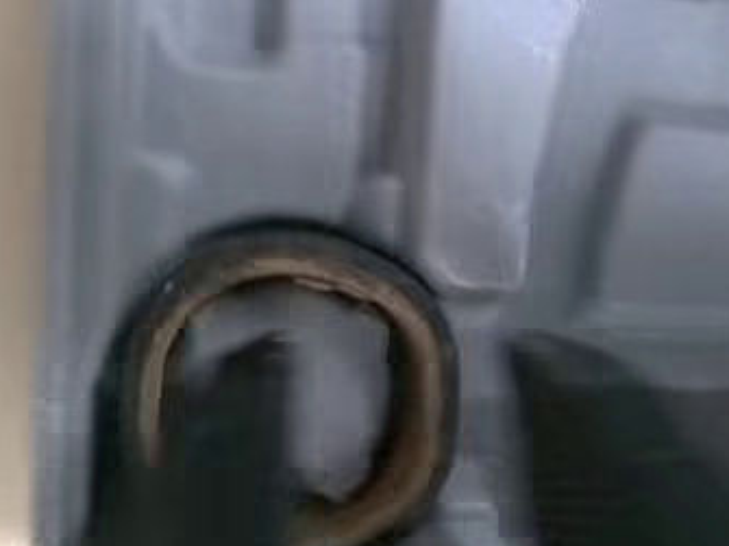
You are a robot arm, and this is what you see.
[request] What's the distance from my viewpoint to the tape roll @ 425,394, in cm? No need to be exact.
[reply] 11 centimeters.
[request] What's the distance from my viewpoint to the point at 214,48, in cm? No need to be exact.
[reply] 10 centimeters.
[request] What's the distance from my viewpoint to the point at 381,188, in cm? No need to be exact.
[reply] 11 centimeters.
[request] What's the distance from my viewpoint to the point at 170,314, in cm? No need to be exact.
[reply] 10 centimeters.
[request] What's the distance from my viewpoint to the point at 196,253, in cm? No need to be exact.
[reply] 10 centimeters.
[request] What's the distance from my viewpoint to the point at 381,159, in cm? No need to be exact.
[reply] 11 centimeters.
